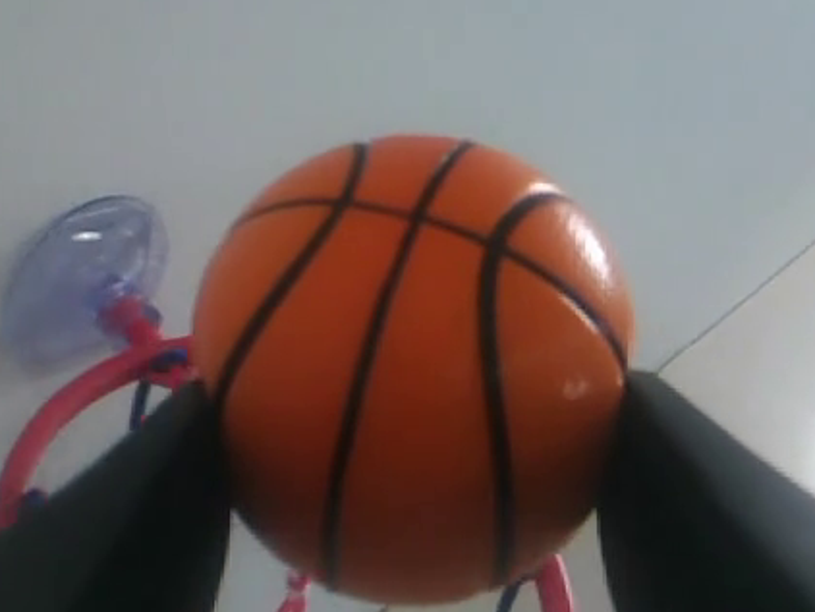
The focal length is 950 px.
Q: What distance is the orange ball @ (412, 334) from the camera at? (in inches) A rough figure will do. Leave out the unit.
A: 4
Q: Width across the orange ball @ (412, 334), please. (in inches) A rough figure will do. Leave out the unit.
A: 2
